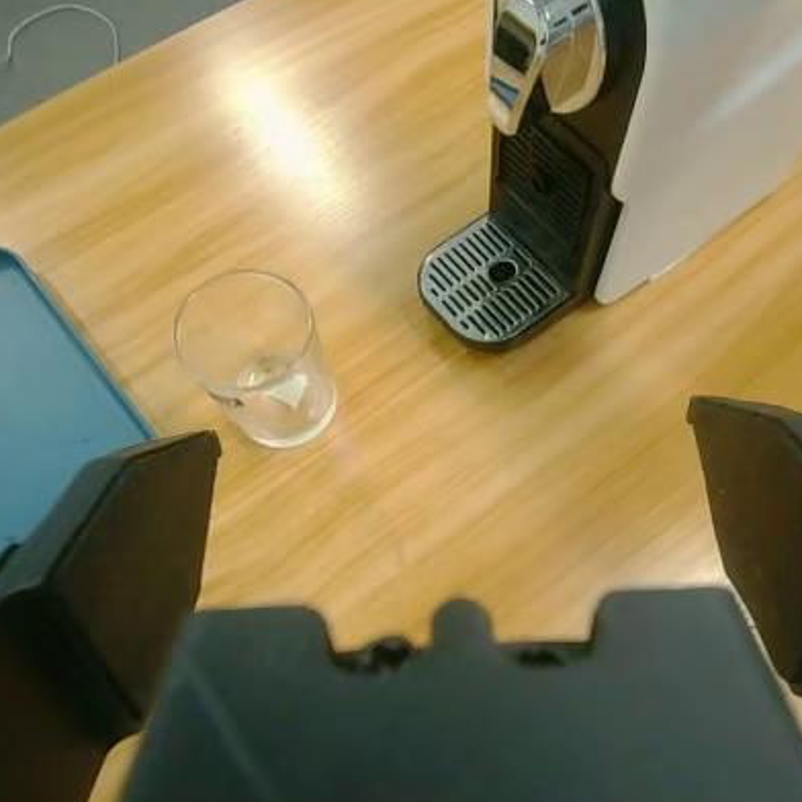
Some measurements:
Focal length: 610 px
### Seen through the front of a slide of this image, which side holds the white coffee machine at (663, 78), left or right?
right

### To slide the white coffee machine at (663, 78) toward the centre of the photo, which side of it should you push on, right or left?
right

